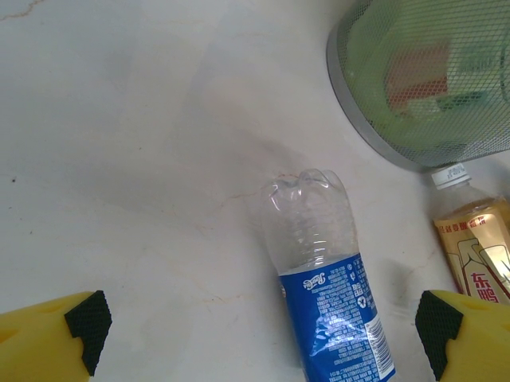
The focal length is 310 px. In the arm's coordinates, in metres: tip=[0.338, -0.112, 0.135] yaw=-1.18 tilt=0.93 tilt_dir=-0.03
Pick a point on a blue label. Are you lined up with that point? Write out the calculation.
Blue label: pixel (343, 342)
Going straight down, the gripper lands at: (167, 309)
Gap right in the picture ≈ 0.095 m
Gap up in the picture ≈ -0.020 m
Picture right, in the arm's axes = (cos(yaw), sin(yaw)) = (cos(-1.18), sin(-1.18)) = (0.381, -0.925)
Picture up, in the arm's axes = (-sin(yaw), cos(yaw)) = (0.925, 0.381)
Move = gap right × picture right + gap up × picture up = 0.095 × (0.381, -0.925) + (-0.020) × (0.925, 0.381) = (0.018, -0.095) m
Target = tip + move = (0.338, -0.112) + (0.018, -0.095) = (0.356, -0.207) m
Length of the move = √(0.018² + (-0.095)²) = 0.097 m
Lined up (within 0.02 m)? 0.097 ≥ 0.02, so no
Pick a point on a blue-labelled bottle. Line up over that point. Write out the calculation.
Blue-labelled bottle: pixel (307, 216)
Going straight down, the gripper lands at: (167, 309)
Gap right in the picture ≈ 0.070 m
Gap up in the picture ≈ 0.054 m
Picture right, in the arm's axes = (cos(yaw), sin(yaw)) = (cos(-1.18), sin(-1.18)) = (0.381, -0.925)
Picture up, in the arm's axes = (-sin(yaw), cos(yaw)) = (0.925, 0.381)
Move = gap right × picture right + gap up × picture up = 0.070 × (0.381, -0.925) + 0.054 × (0.925, 0.381) = (0.077, -0.044) m
Target = tip + move = (0.338, -0.112) + (0.077, -0.044) = (0.415, -0.156) m
Length of the move = √(0.077² + (-0.044)²) = 0.089 m
Lined up before the move (within 0.02 m)? 0.089 ≥ 0.02, so no
